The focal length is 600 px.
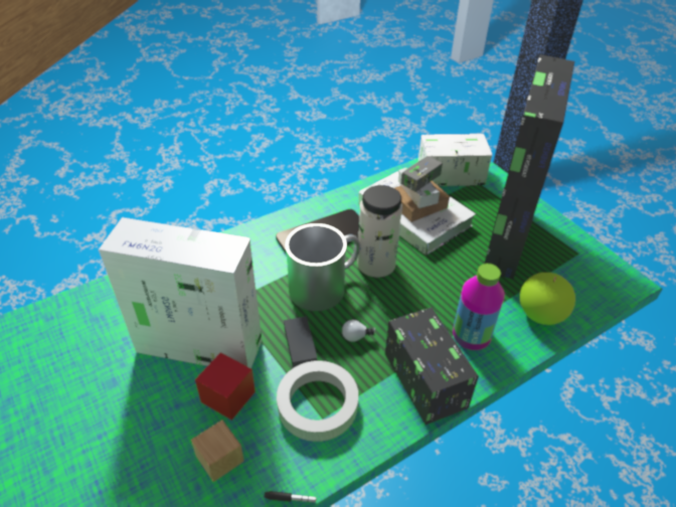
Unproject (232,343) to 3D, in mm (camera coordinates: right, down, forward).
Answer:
(-140, 120, 804)

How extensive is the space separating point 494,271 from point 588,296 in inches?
10.00

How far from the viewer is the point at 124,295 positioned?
0.781 metres

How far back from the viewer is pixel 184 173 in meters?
2.724

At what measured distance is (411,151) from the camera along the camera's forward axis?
9.462 feet

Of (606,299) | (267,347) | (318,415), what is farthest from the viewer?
(606,299)

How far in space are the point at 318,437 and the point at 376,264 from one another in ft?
0.991

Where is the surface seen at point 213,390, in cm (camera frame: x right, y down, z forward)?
(-15.8, 17.5, 76.6)

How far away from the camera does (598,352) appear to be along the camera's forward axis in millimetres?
2038

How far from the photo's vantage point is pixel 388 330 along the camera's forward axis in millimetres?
831

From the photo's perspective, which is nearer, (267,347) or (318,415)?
(318,415)

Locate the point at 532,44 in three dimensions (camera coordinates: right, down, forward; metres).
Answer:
(0.725, -0.777, 2.207)

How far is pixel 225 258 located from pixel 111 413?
10.89 inches

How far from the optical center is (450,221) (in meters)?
1.045

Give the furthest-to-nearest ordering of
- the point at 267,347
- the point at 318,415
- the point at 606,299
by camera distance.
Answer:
the point at 606,299 > the point at 267,347 > the point at 318,415

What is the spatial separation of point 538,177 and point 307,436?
0.478m

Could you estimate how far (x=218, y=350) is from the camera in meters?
0.823

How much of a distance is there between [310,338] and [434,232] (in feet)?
0.990

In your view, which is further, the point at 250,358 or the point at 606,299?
the point at 606,299

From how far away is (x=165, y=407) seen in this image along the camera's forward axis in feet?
2.651

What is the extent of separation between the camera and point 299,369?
0.825m

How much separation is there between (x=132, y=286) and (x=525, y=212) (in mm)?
566
